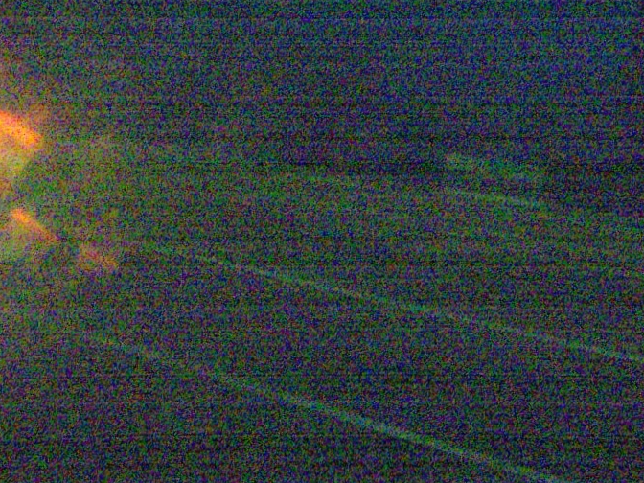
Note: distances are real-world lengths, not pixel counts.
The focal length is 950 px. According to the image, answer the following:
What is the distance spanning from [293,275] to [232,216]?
4573 millimetres

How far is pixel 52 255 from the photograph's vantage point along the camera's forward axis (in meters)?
9.94

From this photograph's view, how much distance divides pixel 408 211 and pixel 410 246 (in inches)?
18.5

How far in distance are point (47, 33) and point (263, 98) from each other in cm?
635

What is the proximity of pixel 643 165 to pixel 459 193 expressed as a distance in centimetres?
431

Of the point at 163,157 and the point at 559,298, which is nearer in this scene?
the point at 559,298

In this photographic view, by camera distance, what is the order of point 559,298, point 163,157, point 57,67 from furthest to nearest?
point 57,67 > point 163,157 > point 559,298

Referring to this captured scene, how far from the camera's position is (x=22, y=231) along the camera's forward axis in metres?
11.4

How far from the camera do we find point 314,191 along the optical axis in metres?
14.1

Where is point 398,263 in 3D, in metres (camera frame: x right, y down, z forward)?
(1.05, 0.28, 13.12)

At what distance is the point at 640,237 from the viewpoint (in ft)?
37.7

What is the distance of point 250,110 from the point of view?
61.2ft

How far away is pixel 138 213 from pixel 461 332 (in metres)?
8.10

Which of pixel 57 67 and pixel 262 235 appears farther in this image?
pixel 57 67

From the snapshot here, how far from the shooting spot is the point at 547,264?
1223 cm

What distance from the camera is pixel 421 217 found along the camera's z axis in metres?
13.1

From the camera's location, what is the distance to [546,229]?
40.0 feet

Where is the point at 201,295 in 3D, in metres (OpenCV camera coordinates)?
(-1.10, 0.47, 8.88)

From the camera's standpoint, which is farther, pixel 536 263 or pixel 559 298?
pixel 536 263

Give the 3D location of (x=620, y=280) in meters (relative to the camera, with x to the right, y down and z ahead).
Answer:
(3.79, 0.46, 11.93)

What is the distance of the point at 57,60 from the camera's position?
2188 cm

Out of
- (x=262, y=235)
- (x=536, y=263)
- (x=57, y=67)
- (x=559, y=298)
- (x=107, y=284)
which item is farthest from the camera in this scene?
(x=57, y=67)

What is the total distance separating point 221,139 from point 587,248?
30.9ft
